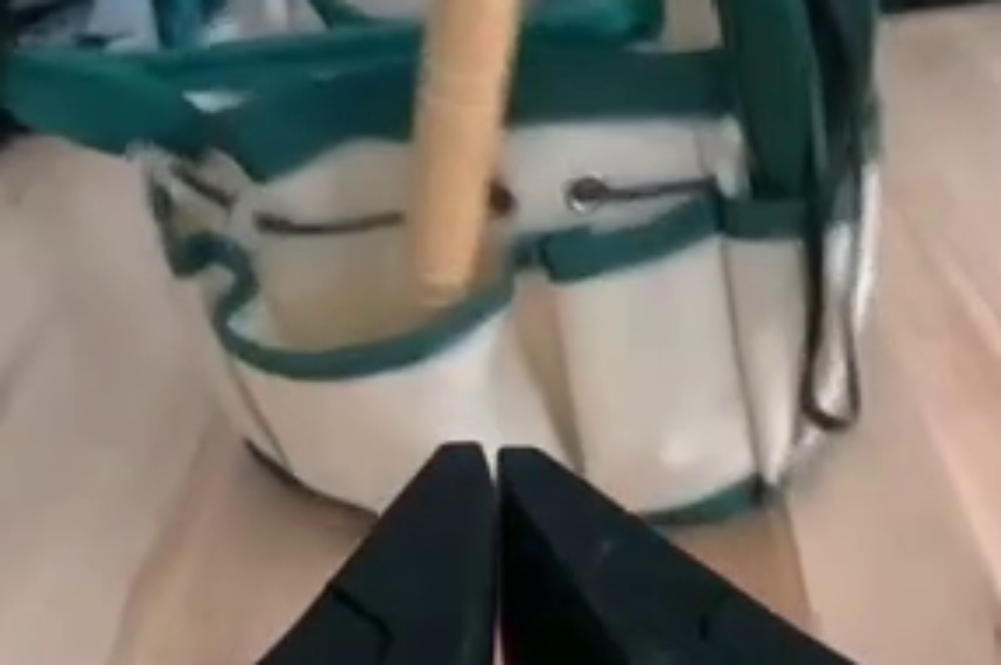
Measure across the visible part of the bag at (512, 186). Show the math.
Physical size ≈ 17.7 cm
Edge pixels: (147, 194), (878, 179)
Size in pixels = √((878 - 147)² + (194 - 179)²) = 731 px
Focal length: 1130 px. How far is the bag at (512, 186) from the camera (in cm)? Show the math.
Distance = focal length × physical size / size in pixels = 1130 × 17.7 / 731 = 27.4 cm
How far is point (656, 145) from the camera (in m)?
0.247
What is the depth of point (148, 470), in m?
0.380
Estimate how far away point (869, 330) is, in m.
0.369
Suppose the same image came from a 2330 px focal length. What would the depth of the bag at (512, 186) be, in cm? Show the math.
Distance = focal length × physical size / size in pixels = 2330 × 17.7 / 731 = 56.4 cm
